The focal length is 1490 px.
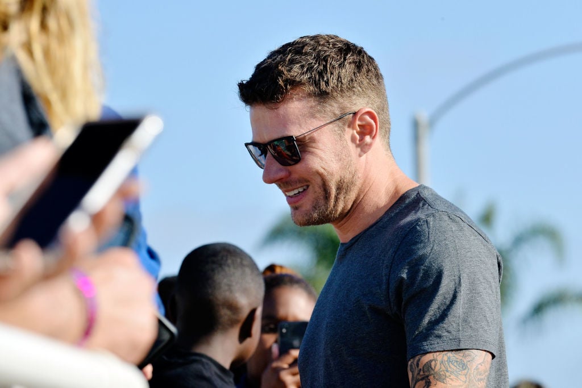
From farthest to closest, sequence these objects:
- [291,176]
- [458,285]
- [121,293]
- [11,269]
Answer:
[291,176] > [458,285] > [121,293] > [11,269]

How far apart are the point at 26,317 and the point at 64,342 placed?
114mm

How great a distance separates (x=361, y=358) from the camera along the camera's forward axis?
549 centimetres

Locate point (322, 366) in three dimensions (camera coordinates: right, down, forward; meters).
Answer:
(0.12, 0.67, 5.80)

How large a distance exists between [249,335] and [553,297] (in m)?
33.0

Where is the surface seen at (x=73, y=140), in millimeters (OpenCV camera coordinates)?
(-354, -87, 2418)

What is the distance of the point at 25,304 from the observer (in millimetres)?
2201

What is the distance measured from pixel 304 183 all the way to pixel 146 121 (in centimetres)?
462

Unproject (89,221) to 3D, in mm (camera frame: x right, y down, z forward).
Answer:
(-296, 41, 2186)

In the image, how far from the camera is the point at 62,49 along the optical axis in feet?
9.34

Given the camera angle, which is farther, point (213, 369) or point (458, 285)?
point (213, 369)

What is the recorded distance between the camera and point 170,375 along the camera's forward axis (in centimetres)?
683

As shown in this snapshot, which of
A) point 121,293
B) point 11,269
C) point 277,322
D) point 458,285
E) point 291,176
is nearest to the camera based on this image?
point 11,269

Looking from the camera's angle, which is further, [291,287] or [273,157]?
[291,287]

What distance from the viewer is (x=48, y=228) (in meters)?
2.17

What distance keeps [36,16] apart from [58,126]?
212 millimetres

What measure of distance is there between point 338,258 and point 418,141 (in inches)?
843

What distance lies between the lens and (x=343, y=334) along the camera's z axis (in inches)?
221

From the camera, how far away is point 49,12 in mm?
2828

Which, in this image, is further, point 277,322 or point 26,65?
point 277,322

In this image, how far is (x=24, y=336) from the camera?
1.91 m

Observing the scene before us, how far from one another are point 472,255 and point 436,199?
0.69 metres

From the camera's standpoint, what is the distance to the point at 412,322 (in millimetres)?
5102
